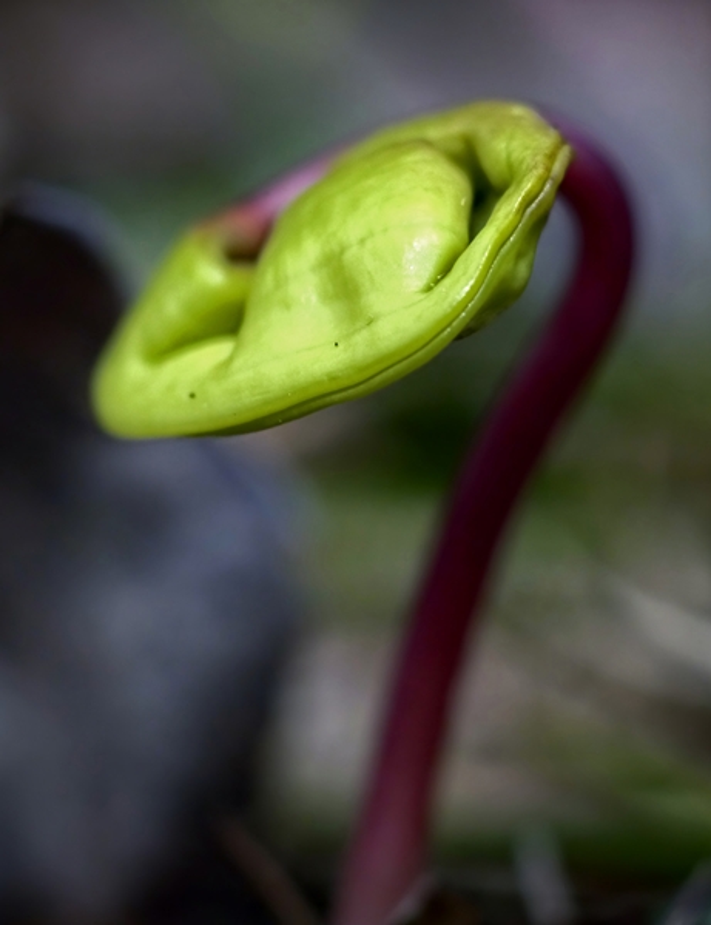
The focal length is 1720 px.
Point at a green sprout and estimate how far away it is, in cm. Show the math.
Position in the image: (340, 279)
Opposite edges: (104, 418), (566, 145)
Span in pixels = sqrt((566 - 104)^2 + (418 - 145)^2) = 537 px
Real span ≈ 1.5 cm
Depth = focal length * real span / span in pixels = 1720 * 1.5 / 537 = 4.8 cm
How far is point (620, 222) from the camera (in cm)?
5.9
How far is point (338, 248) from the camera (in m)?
0.048
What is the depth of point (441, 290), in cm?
4.4
